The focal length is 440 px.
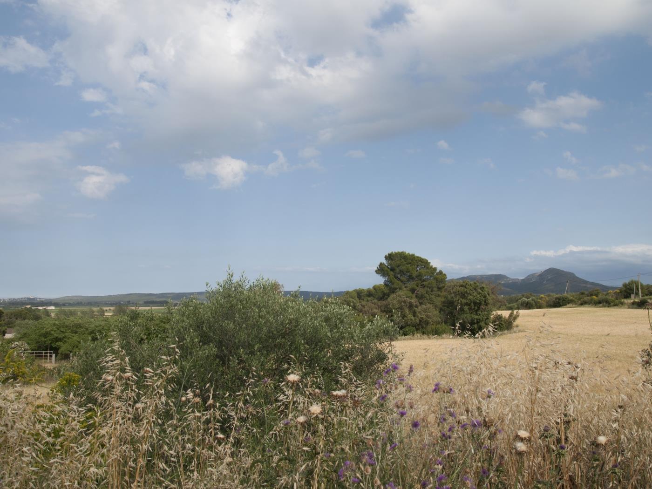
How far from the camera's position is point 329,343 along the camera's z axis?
8.50m

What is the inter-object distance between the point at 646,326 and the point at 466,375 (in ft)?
137

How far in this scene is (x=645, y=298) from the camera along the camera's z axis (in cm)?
5775

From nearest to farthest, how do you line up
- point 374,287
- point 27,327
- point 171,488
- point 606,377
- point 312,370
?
point 171,488 < point 606,377 < point 312,370 < point 27,327 < point 374,287

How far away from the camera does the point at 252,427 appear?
5.30 metres

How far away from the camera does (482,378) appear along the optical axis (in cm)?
513

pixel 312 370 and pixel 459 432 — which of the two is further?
pixel 312 370

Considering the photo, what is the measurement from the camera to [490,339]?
666 centimetres

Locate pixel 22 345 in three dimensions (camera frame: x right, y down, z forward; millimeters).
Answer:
(-9142, 3033, 13125)

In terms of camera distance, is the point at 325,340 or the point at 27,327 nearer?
the point at 325,340

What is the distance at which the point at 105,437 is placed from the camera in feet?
13.4

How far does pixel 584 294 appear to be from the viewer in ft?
244

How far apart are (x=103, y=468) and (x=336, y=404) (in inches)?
85.4

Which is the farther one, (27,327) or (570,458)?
(27,327)

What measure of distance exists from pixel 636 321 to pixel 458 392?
4944 cm

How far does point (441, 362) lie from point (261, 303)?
12.0 feet

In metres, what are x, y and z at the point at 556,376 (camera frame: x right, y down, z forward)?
(2.58, 1.48, 4.87)

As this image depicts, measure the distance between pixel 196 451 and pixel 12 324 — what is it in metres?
71.5

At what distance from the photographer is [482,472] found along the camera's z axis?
3445mm

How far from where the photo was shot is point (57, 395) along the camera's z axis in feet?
23.0

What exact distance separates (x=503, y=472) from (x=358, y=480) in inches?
71.3

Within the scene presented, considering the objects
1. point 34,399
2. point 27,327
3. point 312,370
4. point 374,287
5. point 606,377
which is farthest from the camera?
point 374,287

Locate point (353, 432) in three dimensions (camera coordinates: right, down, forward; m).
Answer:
(0.26, 1.77, 4.09)
